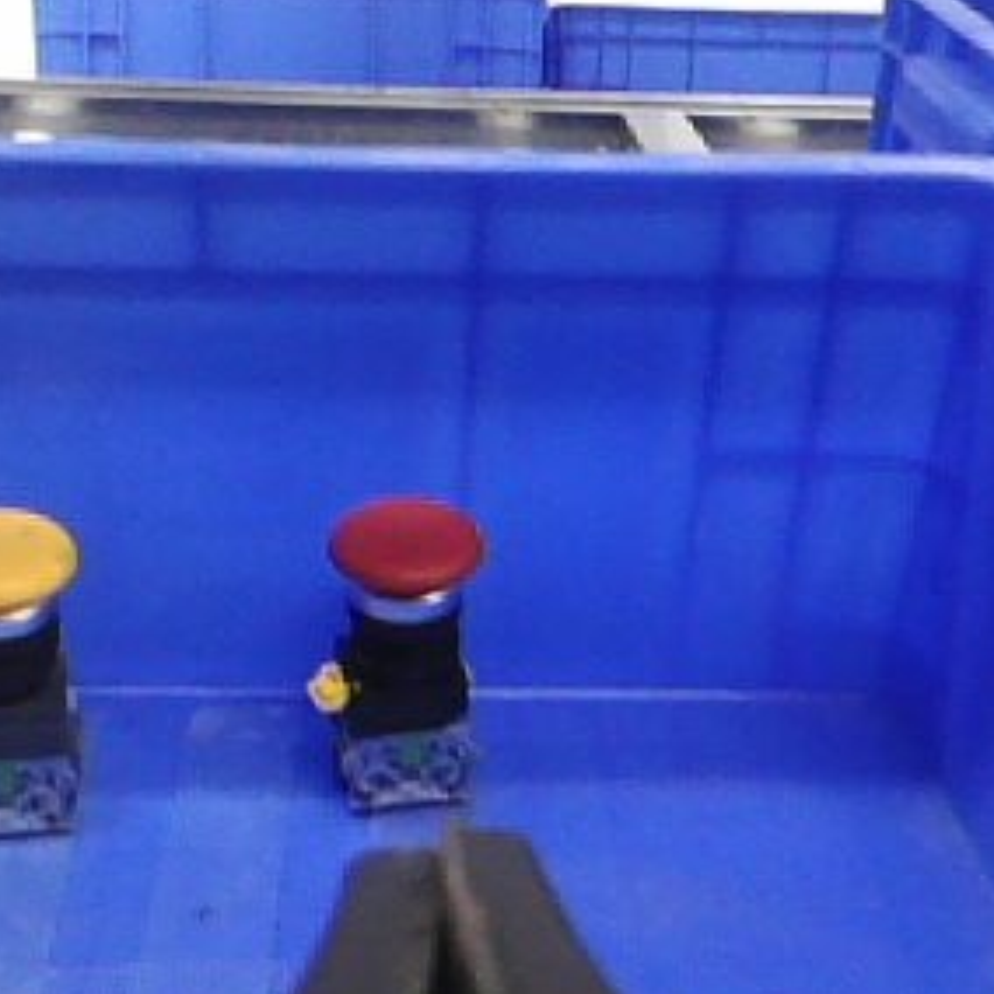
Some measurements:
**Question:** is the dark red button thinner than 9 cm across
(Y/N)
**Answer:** Y.

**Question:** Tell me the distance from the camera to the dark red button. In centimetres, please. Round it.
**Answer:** 41 cm.

